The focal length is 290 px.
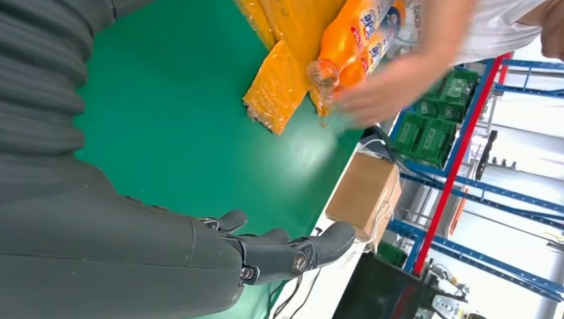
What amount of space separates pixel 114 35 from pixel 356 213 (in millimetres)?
638

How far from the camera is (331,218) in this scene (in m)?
0.780

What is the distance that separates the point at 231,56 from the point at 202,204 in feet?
0.705

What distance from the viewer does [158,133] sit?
350 millimetres

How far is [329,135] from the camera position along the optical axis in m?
0.664

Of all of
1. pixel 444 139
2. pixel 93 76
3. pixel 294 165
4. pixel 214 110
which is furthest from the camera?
pixel 444 139

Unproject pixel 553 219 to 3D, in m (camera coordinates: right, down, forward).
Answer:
(1.821, 0.401, 1.934)

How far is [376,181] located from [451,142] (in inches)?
71.29

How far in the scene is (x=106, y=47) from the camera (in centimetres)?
28.3

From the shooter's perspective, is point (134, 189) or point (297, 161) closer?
point (134, 189)

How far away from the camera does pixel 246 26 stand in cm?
40.2

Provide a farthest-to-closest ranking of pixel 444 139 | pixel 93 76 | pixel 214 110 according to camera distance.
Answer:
pixel 444 139 → pixel 214 110 → pixel 93 76

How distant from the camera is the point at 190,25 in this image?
0.340m

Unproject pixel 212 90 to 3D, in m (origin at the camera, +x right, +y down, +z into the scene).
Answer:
(-0.092, -0.091, 0.390)

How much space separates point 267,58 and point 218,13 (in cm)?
9.8

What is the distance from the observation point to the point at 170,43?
0.329 m

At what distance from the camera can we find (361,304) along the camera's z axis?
5.657 ft

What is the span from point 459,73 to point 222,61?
8.571 feet

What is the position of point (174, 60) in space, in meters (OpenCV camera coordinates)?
(-0.123, -0.114, 0.338)

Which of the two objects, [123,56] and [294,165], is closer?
[123,56]

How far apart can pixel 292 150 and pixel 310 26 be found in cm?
22.3

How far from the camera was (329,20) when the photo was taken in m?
0.528
